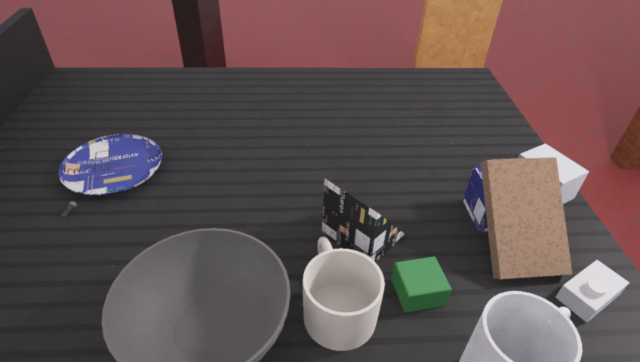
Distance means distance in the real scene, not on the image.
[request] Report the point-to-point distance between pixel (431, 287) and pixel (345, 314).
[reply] 12.3 cm.
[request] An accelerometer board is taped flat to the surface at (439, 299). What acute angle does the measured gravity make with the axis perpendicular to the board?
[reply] 90°.
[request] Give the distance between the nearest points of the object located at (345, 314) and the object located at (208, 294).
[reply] 1.4 cm.
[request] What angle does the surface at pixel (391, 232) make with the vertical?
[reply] 0°.
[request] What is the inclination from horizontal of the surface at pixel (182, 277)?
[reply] 46°.
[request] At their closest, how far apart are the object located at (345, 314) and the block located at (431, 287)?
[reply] 3.2 cm.
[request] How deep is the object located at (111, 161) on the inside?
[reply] 1.1 cm.
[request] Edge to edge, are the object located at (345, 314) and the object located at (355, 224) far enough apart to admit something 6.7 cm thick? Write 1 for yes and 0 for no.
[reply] 0
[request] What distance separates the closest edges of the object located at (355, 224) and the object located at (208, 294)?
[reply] 10.2 cm.
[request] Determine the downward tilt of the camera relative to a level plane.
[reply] 41°.
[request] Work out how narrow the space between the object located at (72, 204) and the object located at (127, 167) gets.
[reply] 1.4 cm.
